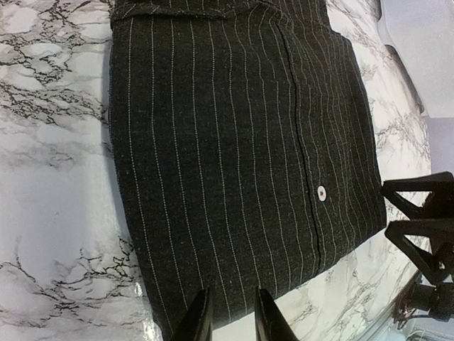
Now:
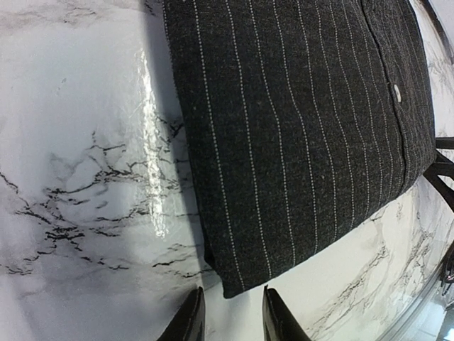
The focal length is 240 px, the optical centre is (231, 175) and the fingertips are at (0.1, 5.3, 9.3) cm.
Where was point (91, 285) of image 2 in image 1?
[84, 334]
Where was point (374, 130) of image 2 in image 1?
[284, 237]
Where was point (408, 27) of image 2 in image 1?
[358, 109]
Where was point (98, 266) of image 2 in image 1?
[88, 324]
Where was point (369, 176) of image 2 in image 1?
[276, 273]
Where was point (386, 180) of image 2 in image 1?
[295, 272]
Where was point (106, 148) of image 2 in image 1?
[89, 259]
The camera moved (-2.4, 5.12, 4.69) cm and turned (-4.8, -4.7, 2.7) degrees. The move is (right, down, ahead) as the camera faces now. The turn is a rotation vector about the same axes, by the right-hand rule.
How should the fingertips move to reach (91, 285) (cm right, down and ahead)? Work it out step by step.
Match in image 1: (84, 334)
Lens distortion: too large to triangulate
Estimated depth ≈ 7.5 cm
Right of the camera ≈ -5.4 cm
Down from the camera ≈ 4.2 cm
Offset = (right, down, depth) - fingertips = (-5.4, 4.2, 7.5) - (0.1, 5.3, 9.3) = (-5.5, -1.1, -1.8) cm
Between the fingers? no
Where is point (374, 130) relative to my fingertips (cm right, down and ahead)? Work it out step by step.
Match in image 1: (284, 237)
Lens distortion: too large to triangulate
Estimated depth ≈ 11.4 cm
Right of the camera ≈ 7.9 cm
Down from the camera ≈ -2.5 cm
Offset = (right, down, depth) - fingertips = (7.9, -2.5, 11.4) - (0.1, 5.3, 9.3) = (7.8, -7.8, 2.1) cm
Between the fingers? no
